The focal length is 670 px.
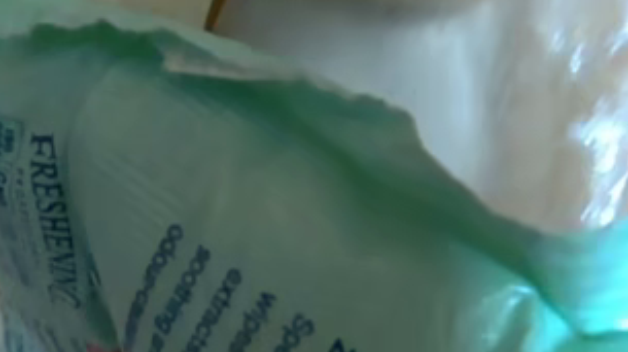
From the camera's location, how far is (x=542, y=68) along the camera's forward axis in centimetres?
11.8

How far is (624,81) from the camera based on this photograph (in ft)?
0.395

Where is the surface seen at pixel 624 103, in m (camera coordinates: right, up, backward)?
(0.053, 0.012, -0.121)

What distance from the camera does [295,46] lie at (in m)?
0.113

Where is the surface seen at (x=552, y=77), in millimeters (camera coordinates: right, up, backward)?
(40, 16, -118)

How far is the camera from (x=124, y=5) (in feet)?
0.359

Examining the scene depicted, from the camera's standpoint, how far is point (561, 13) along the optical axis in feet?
0.380

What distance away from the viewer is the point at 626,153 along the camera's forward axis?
0.124 metres

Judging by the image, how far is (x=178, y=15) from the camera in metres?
0.111

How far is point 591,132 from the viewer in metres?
0.122

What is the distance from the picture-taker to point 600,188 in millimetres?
124
